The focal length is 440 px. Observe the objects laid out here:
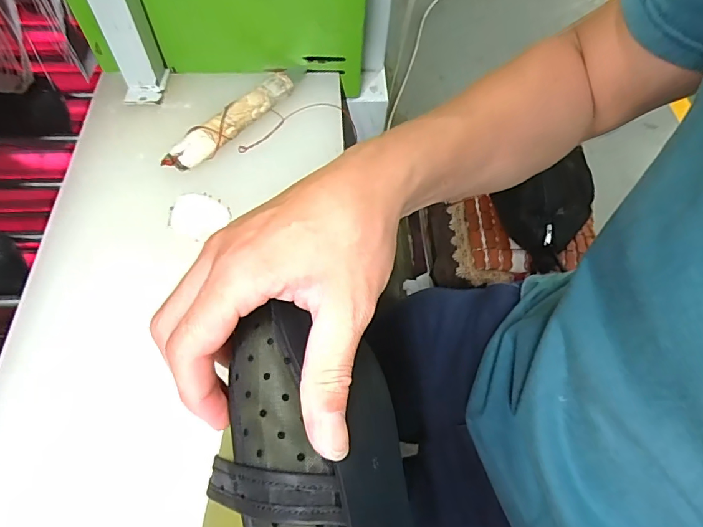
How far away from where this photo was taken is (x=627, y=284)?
0.27 metres

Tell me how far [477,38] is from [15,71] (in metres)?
1.66

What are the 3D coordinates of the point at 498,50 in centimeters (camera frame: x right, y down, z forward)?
(58.1, -84.2, 173.0)

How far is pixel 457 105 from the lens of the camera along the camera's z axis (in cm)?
27.8

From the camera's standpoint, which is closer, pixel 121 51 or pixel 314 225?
pixel 314 225

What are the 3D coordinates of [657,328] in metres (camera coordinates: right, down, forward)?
(0.172, 0.037, 0.246)

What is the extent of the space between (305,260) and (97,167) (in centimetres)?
28.3

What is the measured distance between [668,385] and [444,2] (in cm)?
188.4

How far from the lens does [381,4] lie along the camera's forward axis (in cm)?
43.1

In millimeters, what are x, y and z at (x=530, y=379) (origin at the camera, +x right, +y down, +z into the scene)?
(133, 86, 325)

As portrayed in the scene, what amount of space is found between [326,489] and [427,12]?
6.222ft

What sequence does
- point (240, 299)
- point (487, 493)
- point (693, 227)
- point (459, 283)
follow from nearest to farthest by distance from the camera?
point (240, 299) → point (693, 227) → point (487, 493) → point (459, 283)

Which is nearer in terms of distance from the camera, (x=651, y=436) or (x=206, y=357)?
(x=206, y=357)

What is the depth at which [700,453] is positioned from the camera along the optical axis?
233 millimetres

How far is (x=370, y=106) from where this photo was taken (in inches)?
19.23

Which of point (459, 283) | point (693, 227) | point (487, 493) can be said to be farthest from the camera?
point (459, 283)

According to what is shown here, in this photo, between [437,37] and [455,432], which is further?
[437,37]

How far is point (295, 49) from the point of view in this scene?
1.390ft

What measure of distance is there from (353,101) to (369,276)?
32.6cm

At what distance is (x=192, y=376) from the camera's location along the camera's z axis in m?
0.20

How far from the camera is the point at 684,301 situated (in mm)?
229

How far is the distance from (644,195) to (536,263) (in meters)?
0.35

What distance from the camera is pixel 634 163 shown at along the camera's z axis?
0.62 meters
